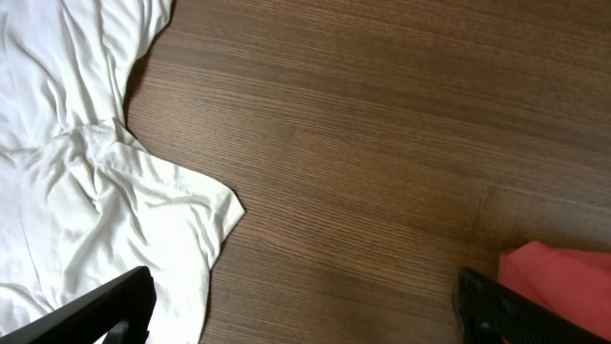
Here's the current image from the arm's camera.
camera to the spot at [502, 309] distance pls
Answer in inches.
about 2.8 inches
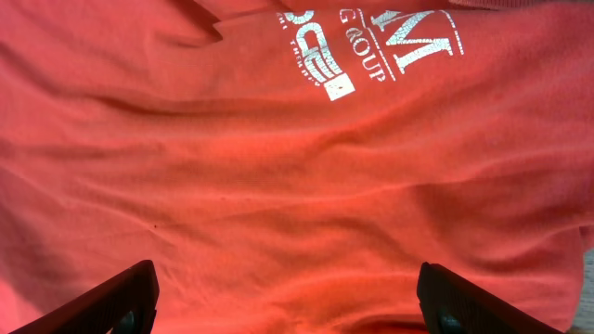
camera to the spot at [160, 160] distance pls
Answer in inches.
about 9.0 inches
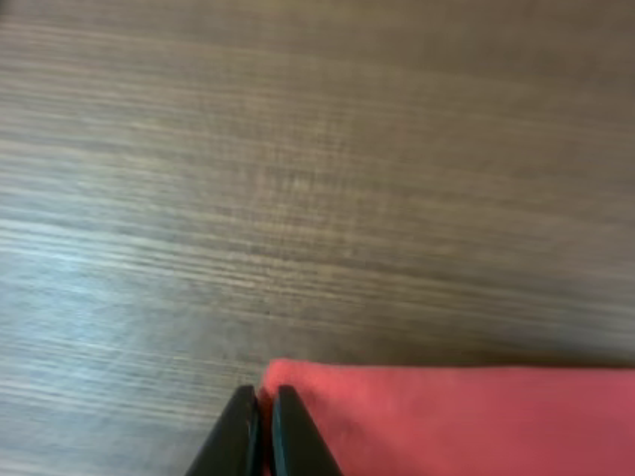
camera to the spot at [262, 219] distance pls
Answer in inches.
about 6.2 inches
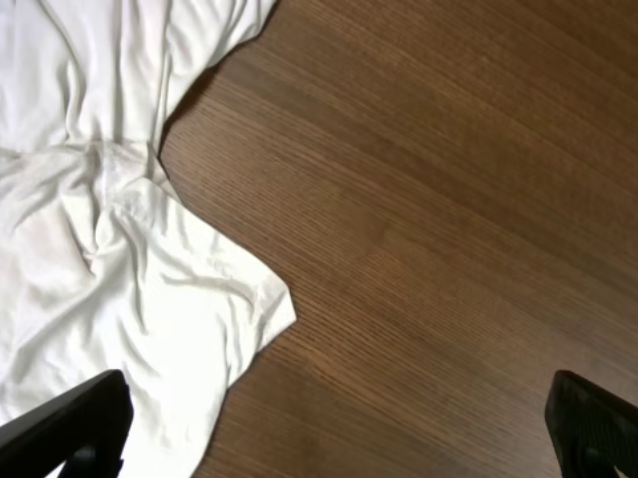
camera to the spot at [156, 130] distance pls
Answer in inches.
about 9.5 inches
